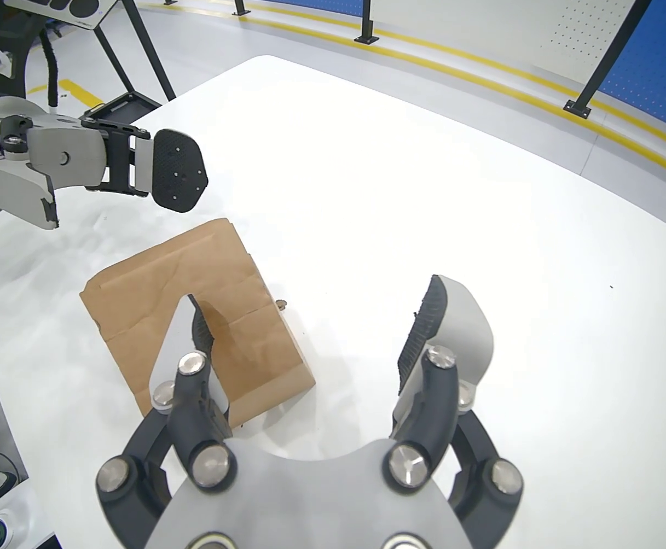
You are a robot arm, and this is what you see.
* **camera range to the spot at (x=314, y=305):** 244 mm
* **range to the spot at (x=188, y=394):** 73 mm
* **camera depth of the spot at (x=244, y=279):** 133 mm
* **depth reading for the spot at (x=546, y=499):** 173 mm
